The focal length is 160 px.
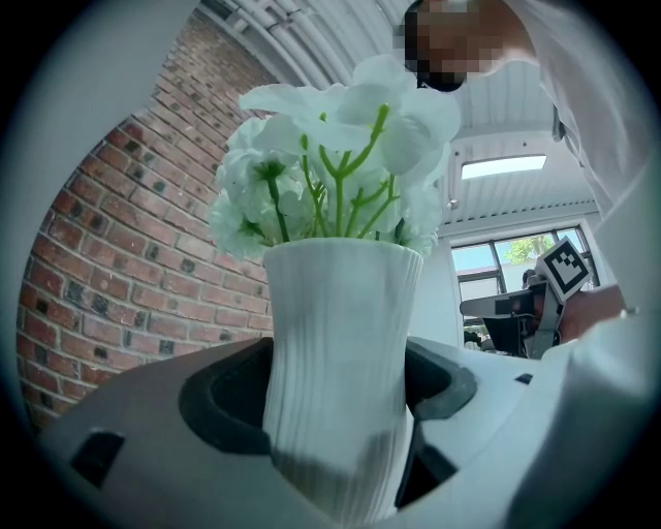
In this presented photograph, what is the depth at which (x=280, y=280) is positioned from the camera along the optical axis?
0.257 feet

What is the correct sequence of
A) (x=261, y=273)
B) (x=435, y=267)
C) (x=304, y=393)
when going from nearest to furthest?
1. (x=304, y=393)
2. (x=261, y=273)
3. (x=435, y=267)

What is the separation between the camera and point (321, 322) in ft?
0.23

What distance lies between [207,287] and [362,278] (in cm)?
50.7

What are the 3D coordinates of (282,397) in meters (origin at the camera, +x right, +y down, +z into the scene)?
(-0.026, 0.073, 0.067)

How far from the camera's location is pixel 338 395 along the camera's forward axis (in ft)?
0.21

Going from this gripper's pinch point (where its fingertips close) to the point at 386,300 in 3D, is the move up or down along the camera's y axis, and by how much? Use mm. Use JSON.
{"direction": "up", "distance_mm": 35}

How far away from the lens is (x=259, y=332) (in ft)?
1.71

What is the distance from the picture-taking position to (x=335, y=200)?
0.08 meters

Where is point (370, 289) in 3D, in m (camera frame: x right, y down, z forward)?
(0.018, 0.013, 0.071)

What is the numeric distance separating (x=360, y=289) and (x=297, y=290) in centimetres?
3.0

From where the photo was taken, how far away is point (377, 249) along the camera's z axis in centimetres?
7.1

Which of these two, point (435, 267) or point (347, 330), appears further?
point (435, 267)

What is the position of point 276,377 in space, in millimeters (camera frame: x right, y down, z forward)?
(-31, 65, 73)

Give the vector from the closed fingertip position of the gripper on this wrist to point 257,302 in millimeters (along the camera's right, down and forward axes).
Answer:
(-278, 93, 427)

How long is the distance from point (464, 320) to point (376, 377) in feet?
10.36

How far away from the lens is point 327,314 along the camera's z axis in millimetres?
70

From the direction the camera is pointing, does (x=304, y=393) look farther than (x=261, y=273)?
No

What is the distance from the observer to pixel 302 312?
0.07 m

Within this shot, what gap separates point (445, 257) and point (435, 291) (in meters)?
0.68

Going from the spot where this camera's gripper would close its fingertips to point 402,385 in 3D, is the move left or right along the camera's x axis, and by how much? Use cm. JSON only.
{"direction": "right", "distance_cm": 3.3}

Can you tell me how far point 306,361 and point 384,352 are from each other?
1.57 inches

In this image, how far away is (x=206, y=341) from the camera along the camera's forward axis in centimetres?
36.0

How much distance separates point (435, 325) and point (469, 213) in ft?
6.83

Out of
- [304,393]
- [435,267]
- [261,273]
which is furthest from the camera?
[435,267]

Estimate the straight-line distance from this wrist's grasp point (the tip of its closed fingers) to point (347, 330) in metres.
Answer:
0.05

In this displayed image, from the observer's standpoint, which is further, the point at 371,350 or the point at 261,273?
the point at 261,273
